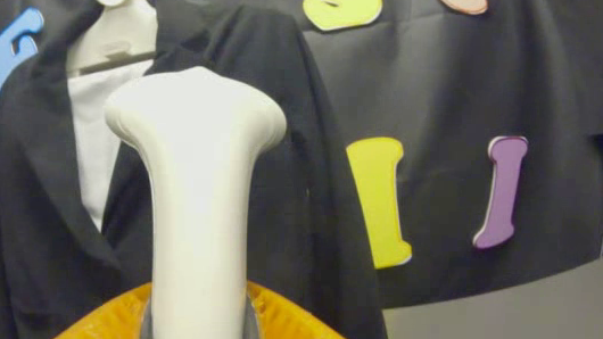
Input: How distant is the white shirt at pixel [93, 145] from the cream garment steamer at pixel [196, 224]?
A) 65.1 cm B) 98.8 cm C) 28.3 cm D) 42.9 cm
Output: C) 28.3 cm
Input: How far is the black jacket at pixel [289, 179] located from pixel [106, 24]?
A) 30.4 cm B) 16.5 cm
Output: A) 30.4 cm
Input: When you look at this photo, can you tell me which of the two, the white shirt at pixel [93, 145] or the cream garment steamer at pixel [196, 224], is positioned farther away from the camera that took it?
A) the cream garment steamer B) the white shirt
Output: B) the white shirt
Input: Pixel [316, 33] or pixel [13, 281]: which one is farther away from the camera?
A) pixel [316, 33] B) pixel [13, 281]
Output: A) pixel [316, 33]
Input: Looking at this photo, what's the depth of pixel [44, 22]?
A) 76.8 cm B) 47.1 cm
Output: A) 76.8 cm
